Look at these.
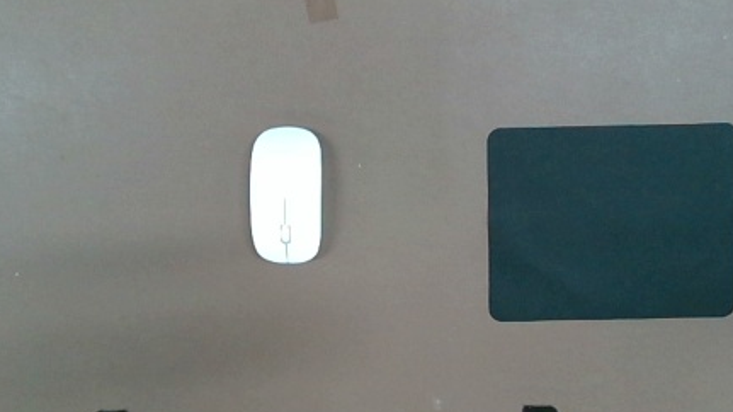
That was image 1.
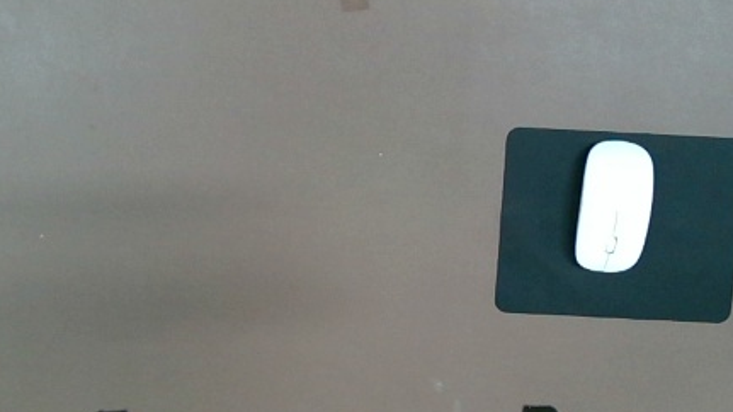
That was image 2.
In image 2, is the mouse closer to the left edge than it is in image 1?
no
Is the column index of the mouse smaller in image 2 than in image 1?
no
